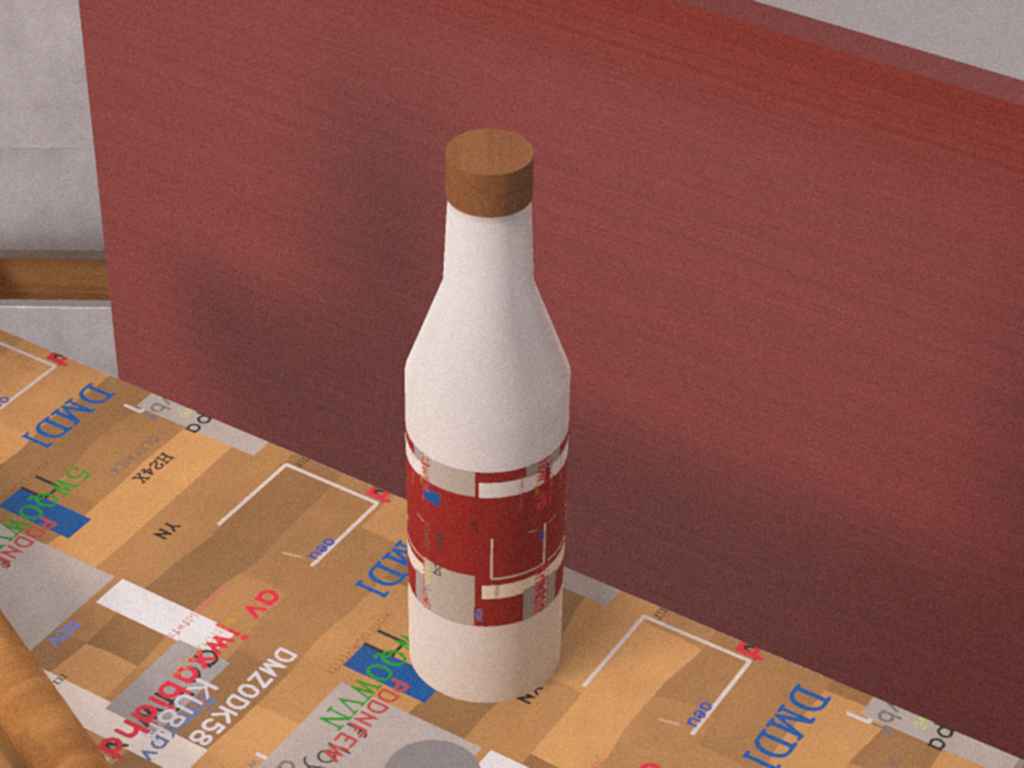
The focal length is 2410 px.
Query: Where along the depth axis is the bottle at x=486, y=442, counting from the camera in cm? Roughly is fine.
Result: 86 centimetres.
Query: In this picture, how far from the camera is point x=989, y=74 in cm? Roughly is fine.
Result: 104 centimetres.
Query: Is it point x=297, y=107 or point x=503, y=211 that's farther from the camera?
Result: Point x=297, y=107.
Query: Is point x=328, y=67 located more distant from the camera compared to point x=526, y=185? (yes/no)
Result: Yes.
Query: Depth to point x=451, y=504, please. Measure in cm. Roughly is fine.
Result: 88 centimetres.
Query: Could you estimate how far point x=930, y=628 is from the camera in cm? Roughly is fine.
Result: 120 centimetres.
Query: What distance is there between the bottle at x=486, y=442 and point x=328, y=67 in cm? Roughly is fine.
Result: 42 centimetres.
